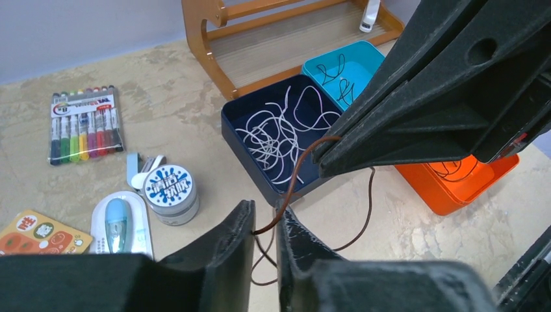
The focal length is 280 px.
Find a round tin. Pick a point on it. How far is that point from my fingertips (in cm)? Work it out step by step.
Where the fingertips would meet: pixel (265, 206), depth ≈ 14.8 cm
Round tin: pixel (169, 190), depth ≈ 35.5 cm
Ahead = object depth - fingertip depth = 35.5 - 14.8 = 20.7 cm
Right of the fingertips ≈ -13.3 cm
Down from the fingertips ≈ 1.5 cm
Straight-line distance = √(ahead² + right² + down²) = √(20.7² + (-13.3)² + 1.5²) = 24.7 cm
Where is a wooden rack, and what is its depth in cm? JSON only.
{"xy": [251, 53], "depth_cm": 60.1}
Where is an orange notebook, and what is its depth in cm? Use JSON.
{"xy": [35, 234], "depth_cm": 35.9}
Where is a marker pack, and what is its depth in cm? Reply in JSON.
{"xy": [86, 132], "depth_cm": 43.9}
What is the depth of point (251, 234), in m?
0.118
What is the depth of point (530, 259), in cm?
46.2
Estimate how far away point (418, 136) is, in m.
0.142
